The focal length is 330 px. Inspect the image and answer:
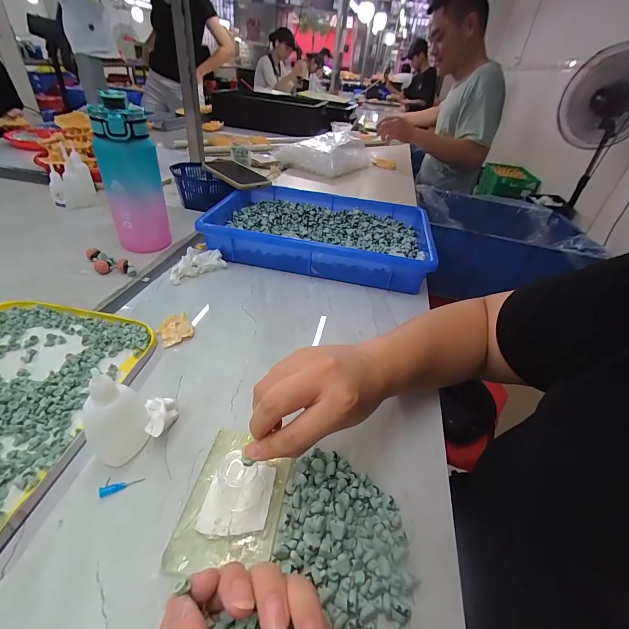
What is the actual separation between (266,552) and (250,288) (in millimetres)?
336

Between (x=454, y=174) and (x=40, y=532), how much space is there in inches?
62.68

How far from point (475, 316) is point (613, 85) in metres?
2.45

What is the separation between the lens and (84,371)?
13.02 inches

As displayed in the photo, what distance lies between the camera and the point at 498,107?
48.10 inches

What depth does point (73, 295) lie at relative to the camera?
1.439 feet

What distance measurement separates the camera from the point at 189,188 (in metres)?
0.67

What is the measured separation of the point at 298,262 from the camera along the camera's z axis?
51.9cm

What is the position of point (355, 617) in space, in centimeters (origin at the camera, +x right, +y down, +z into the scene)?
(2.5, 18.3, 20.0)

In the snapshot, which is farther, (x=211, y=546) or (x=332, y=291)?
(x=332, y=291)

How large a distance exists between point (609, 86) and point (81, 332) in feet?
8.80

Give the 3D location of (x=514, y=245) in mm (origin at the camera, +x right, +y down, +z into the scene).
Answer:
(554, -191, 916)

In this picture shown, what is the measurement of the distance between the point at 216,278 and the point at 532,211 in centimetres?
125.9

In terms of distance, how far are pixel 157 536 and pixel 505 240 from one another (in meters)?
1.02

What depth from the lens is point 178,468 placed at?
0.886ft

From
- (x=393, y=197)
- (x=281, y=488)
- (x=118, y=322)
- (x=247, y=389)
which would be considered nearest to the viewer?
(x=281, y=488)

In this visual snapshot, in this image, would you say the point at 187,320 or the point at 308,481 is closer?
the point at 308,481

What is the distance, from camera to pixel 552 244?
1119 mm

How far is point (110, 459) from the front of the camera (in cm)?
26.1

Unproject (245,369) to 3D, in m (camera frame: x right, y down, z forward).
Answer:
(-0.076, 0.061, 0.364)

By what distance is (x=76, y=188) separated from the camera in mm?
654

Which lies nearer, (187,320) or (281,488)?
(281,488)

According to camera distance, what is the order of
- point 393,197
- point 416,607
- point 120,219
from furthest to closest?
point 393,197 > point 120,219 > point 416,607
